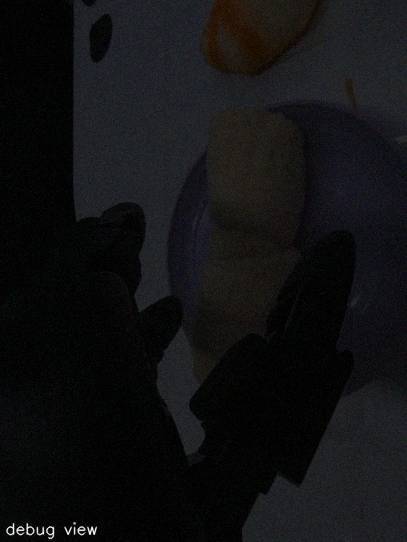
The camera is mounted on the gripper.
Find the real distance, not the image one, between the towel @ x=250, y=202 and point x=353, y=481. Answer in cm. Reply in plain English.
They're about 18.4 cm apart.
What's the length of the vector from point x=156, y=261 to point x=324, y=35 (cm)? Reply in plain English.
I get 22.9 cm.
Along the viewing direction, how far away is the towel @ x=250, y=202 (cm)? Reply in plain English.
I'd say 18.9 cm.
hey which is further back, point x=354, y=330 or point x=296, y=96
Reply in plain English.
Looks like point x=296, y=96.
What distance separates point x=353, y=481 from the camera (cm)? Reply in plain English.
I'd estimate 20.6 cm.
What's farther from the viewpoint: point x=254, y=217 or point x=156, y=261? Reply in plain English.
Farther: point x=156, y=261
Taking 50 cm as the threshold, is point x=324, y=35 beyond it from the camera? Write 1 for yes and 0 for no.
0
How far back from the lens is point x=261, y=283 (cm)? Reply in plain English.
Maybe 19.5 cm.
